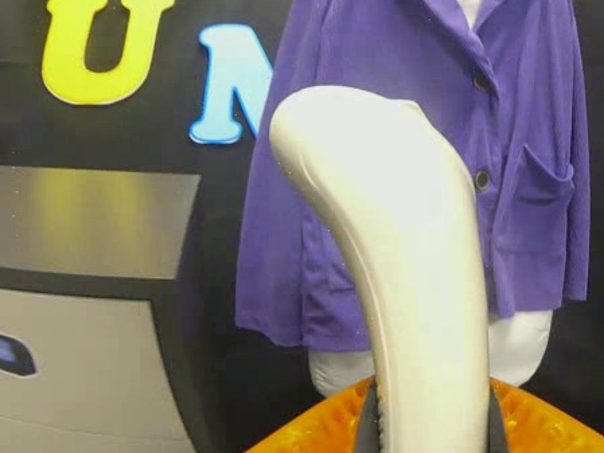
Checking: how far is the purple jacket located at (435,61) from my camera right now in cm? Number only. 41.7
